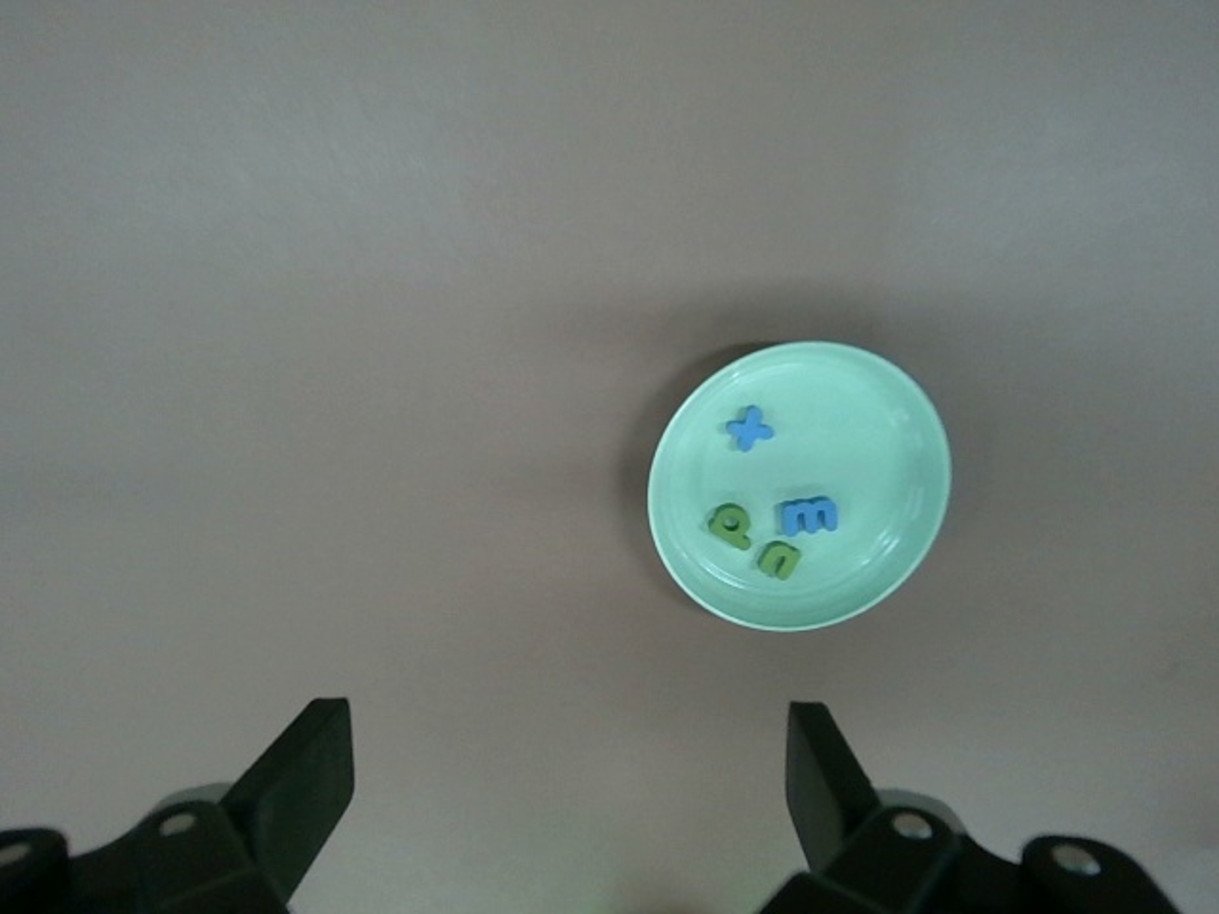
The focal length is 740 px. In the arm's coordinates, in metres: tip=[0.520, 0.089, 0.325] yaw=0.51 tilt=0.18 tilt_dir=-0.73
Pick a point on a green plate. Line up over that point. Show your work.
Green plate: pixel (802, 480)
Where the gripper would land: (569, 431)
Offset right in the picture ≈ 0.158 m
Offset up in the picture ≈ -0.038 m
Picture right, in the arm's axes = (cos(yaw), sin(yaw)) = (cos(0.51), sin(0.51)) = (0.873, 0.488)
Picture up, in the arm's axes = (-sin(yaw), cos(yaw)) = (-0.488, 0.873)
Move = offset right × picture right + offset up × picture up = 0.158 × (0.873, 0.488) + (-0.038) × (-0.488, 0.873) = (0.156, 0.044) m
Goal = tip + move = (0.520, 0.089) + (0.156, 0.044) = (0.676, 0.133) m
Length of the move = √(0.156² + 0.044²) = 0.162 m
Lined up before the move (within 0.02 m)? 0.162 ≥ 0.02, so no
